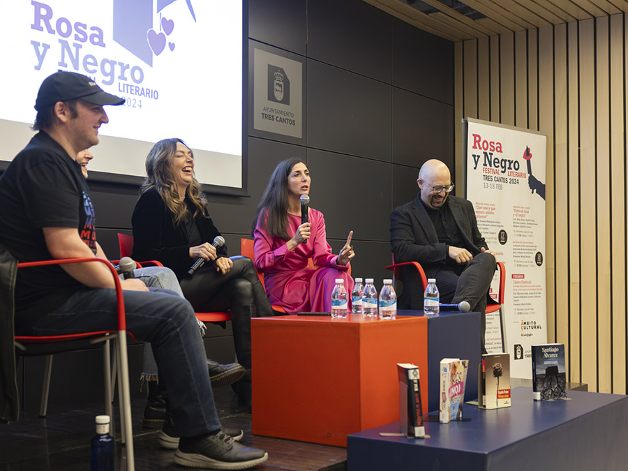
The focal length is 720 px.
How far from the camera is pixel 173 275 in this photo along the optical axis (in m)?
2.91

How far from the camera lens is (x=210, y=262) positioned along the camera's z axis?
335cm

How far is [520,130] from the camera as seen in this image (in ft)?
19.4

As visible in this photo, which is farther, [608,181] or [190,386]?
[608,181]

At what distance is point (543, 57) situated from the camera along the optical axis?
6225mm

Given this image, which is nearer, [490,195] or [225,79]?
[225,79]

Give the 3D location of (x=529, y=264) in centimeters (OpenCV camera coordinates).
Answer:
(176, 24, 592)

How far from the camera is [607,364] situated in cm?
580

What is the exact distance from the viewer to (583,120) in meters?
5.99

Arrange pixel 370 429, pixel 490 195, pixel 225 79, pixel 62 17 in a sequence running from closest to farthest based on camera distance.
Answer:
1. pixel 370 429
2. pixel 62 17
3. pixel 225 79
4. pixel 490 195

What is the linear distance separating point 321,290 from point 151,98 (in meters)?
1.46

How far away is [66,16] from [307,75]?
2.01 metres

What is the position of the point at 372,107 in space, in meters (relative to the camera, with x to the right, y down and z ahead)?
(0.47, -1.03, 5.80)

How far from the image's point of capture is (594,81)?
19.5 ft

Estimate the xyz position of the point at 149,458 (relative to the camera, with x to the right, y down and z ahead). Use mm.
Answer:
(-559, 757, 2432)

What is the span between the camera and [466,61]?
6.67m

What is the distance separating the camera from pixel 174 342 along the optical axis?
2.19 meters

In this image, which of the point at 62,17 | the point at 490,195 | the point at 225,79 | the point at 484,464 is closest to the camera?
the point at 484,464

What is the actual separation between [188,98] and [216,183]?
55cm

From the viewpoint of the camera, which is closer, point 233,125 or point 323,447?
point 323,447

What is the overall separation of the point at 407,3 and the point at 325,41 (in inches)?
32.0

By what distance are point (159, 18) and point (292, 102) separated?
1253 mm

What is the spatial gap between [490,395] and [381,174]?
3.13 m
